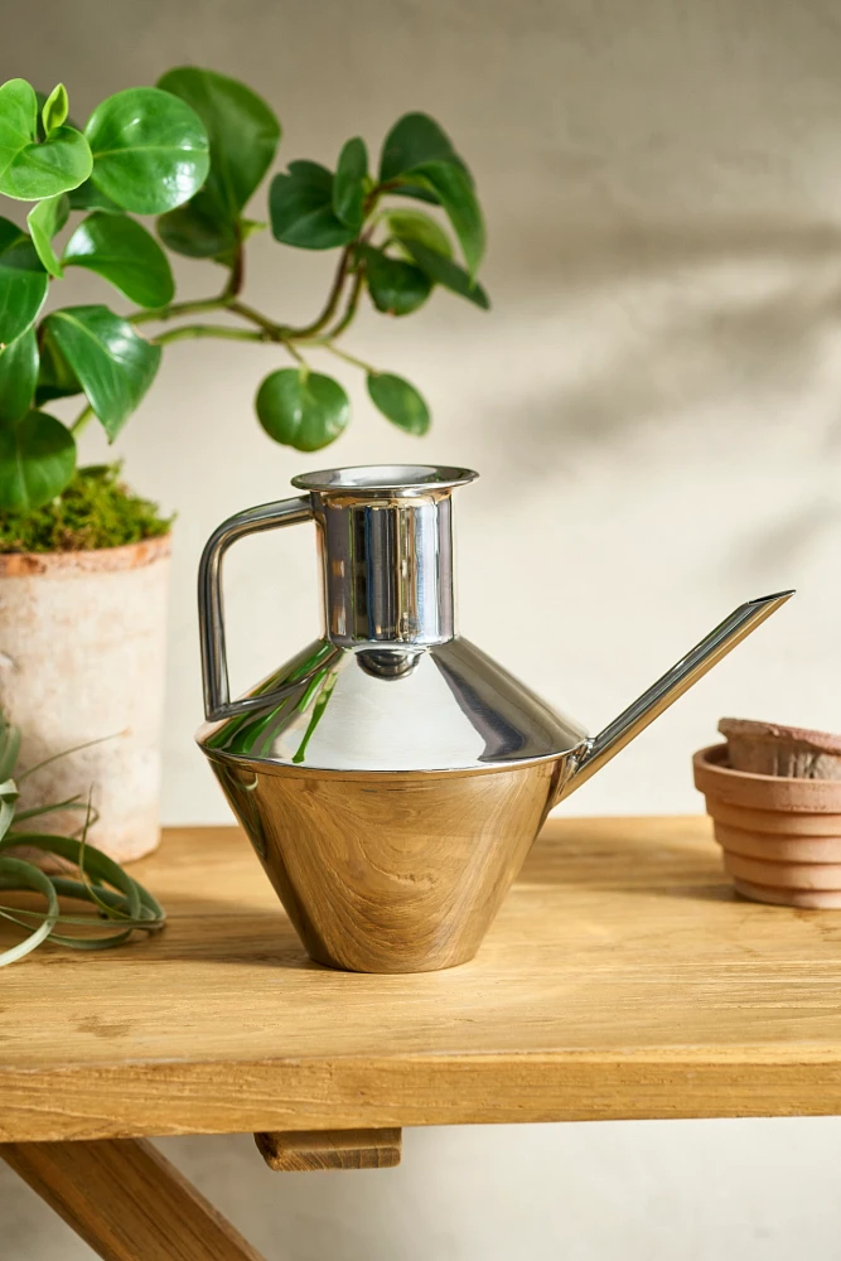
viewer distance to the circular opening: 95 cm
the watering can spout distance to camera: 93 cm
the stainless steel watering can range from camera: 88 cm
distance camera to the watering can handle at 213,595: 96 cm
